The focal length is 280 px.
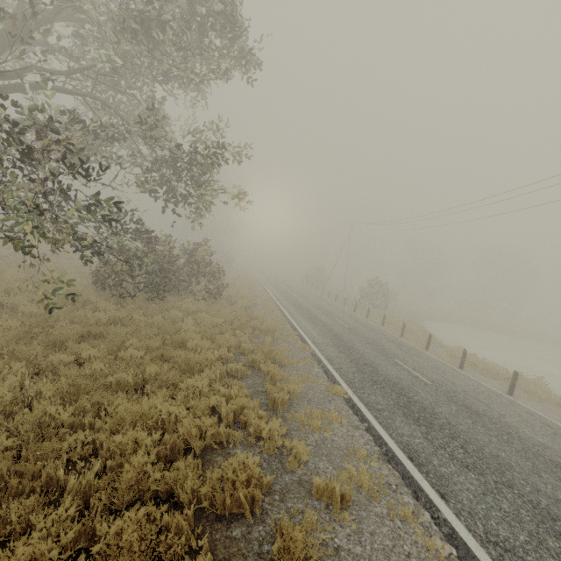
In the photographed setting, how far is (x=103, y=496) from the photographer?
338 centimetres

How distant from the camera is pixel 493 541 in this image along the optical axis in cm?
405

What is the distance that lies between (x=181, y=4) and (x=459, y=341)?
94.3 ft

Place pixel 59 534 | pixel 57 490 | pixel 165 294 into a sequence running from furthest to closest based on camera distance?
1. pixel 165 294
2. pixel 57 490
3. pixel 59 534

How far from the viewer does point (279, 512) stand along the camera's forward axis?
3.99m

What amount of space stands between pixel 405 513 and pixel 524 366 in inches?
877

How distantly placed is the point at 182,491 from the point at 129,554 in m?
1.21

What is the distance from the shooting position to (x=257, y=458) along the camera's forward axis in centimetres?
429

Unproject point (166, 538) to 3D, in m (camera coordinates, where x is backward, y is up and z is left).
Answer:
(-3.22, -2.96, 1.31)

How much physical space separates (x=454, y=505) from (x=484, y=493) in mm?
831

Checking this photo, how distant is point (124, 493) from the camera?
3.66 metres

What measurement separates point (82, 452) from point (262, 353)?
539 centimetres

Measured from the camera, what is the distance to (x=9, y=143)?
5.17m

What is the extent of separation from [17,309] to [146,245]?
15.9 feet

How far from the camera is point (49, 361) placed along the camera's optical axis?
6414 mm

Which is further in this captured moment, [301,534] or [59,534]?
[59,534]

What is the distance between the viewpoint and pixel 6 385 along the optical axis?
4855 mm

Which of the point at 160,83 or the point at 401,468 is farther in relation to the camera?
the point at 160,83

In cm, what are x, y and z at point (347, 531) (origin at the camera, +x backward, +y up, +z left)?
(-392, -351, -94)

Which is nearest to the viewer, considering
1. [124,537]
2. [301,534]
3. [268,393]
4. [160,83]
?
[124,537]

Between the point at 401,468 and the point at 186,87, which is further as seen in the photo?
the point at 186,87

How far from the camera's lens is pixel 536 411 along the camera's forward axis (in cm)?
1026
